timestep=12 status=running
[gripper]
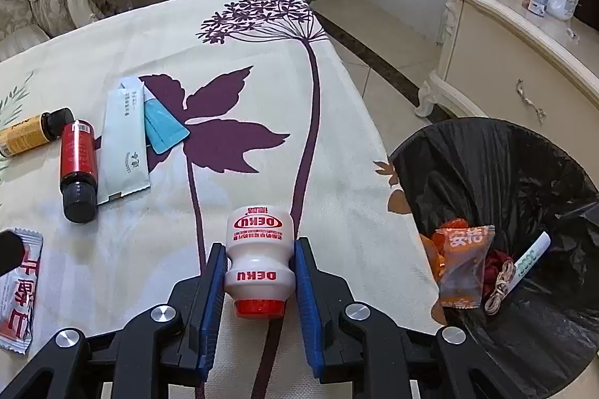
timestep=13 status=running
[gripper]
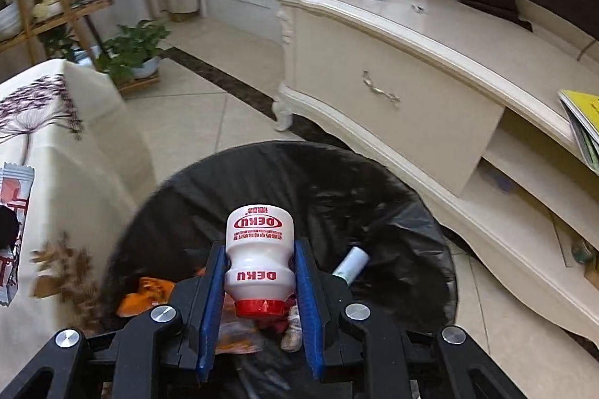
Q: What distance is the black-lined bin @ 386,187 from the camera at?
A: 268 mm
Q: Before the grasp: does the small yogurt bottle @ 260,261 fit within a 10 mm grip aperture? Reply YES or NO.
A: NO
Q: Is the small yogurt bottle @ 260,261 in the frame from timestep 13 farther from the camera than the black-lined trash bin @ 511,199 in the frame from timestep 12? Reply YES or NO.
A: NO
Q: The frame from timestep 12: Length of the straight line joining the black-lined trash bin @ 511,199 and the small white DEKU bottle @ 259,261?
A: 331 mm
